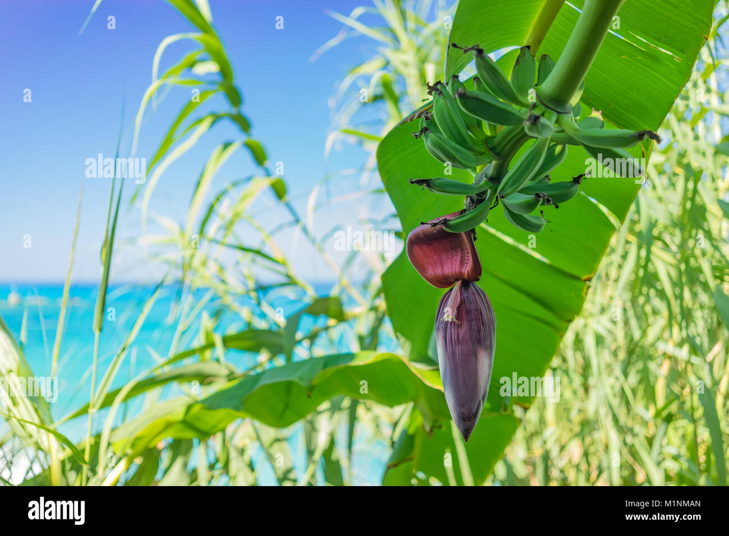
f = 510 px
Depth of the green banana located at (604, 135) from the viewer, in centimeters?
Close to 51.0 cm.
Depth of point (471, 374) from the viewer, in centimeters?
Close to 65.9 cm.
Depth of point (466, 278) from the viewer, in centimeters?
Close to 73.1 cm.
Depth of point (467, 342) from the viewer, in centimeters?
Close to 66.5 cm.
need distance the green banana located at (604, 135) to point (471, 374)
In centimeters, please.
I get 32.4 cm.
